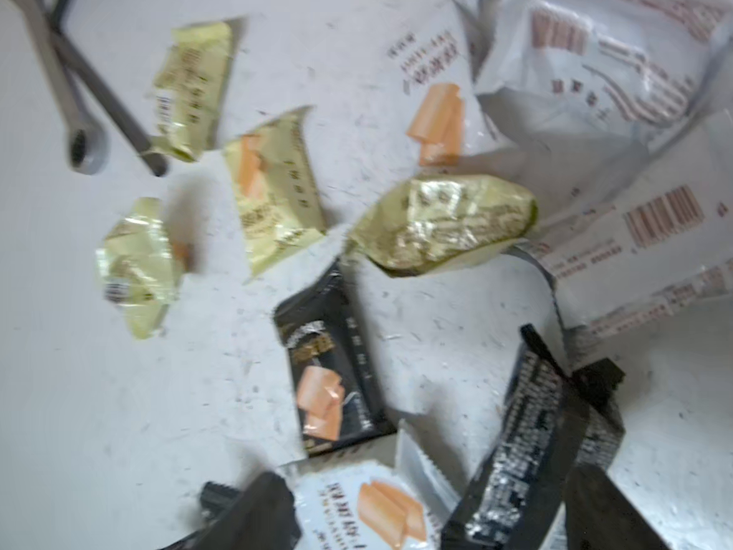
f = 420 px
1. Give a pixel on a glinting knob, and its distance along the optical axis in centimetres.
glinting knob not visible
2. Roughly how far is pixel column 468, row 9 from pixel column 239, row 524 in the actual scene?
approximately 19.1 centimetres
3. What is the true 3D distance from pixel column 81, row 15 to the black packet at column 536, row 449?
approximately 40.8 centimetres
